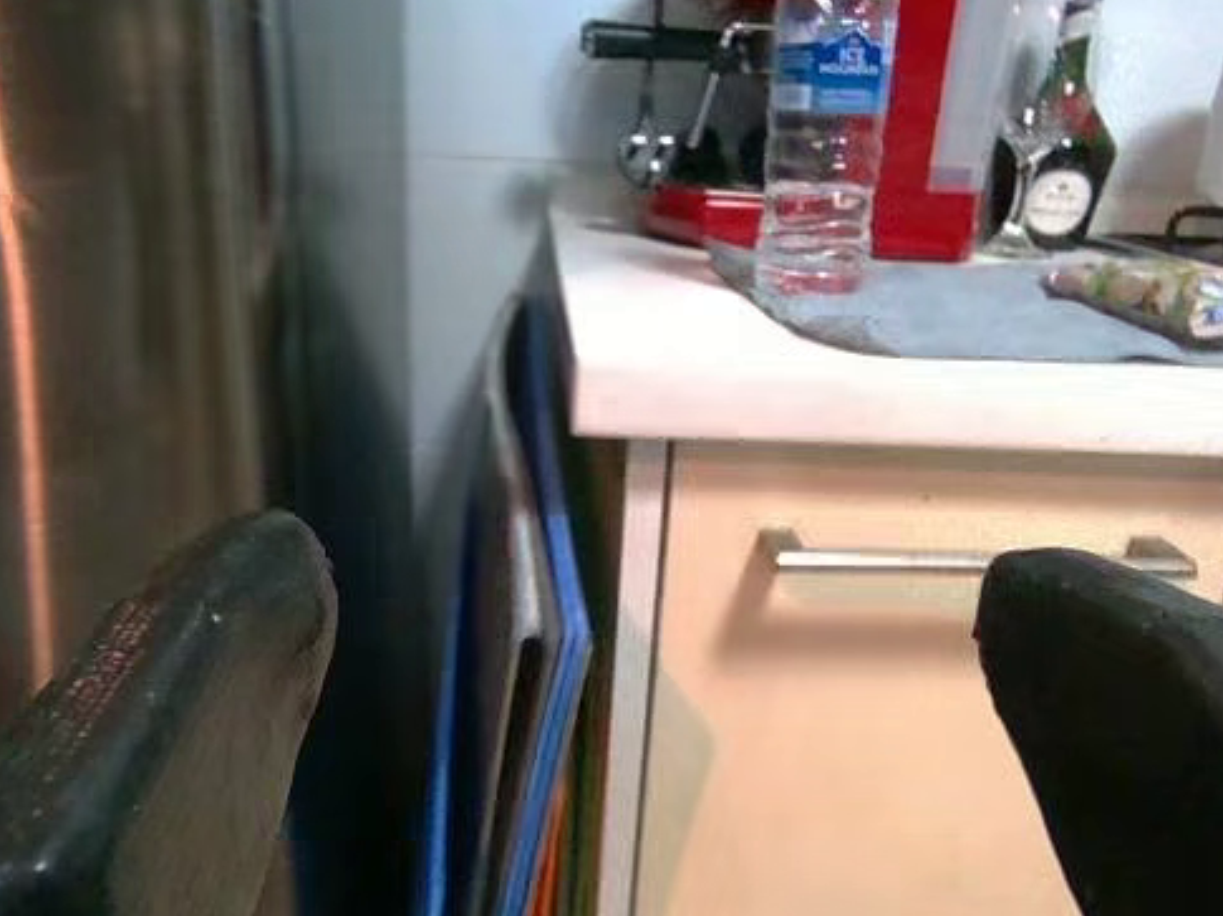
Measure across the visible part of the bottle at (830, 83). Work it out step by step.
True size ≈ 5.8 cm
Opposite edges: (772, 78), (887, 89)
Size in the image = √((887 - 772)² + (89 - 78)²) = 116 px
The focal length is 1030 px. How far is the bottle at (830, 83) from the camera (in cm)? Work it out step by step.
Distance from the camera = focal length × true size / size in the image = 1030 × 5.8 / 116 = 51.5 cm
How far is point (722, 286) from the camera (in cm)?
60.1
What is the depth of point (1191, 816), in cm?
6.9
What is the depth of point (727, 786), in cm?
52.4
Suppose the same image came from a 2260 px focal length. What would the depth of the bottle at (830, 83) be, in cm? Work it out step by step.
Distance from the camera = focal length × true size / size in the image = 2260 × 5.8 / 116 = 113.0 cm
